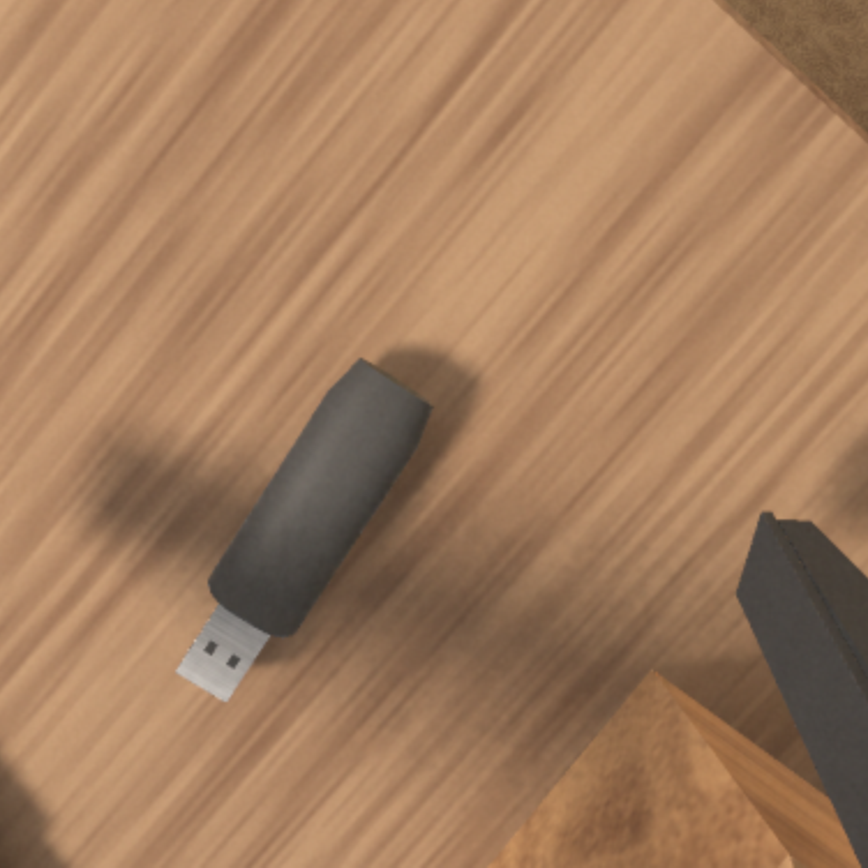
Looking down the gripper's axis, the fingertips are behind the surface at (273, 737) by 0.6 cm.
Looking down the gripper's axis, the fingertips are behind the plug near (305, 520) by 1.1 cm.
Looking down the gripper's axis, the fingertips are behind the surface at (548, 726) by 0.7 cm.
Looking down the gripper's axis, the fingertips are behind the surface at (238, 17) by 5.0 cm.
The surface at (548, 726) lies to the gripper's right.
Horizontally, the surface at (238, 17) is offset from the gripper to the left.
